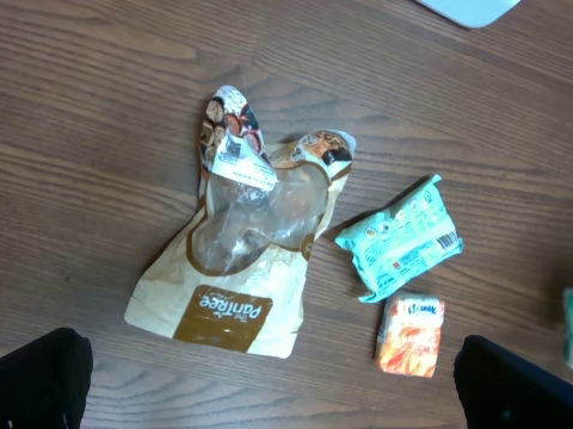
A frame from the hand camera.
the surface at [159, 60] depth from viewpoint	32.4 centimetres.
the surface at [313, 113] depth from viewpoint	35.6 centimetres.
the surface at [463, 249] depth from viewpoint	40.0 centimetres.
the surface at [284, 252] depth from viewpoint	32.8 centimetres.
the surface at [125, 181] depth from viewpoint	32.5 centimetres.
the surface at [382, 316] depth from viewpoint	38.4 centimetres.
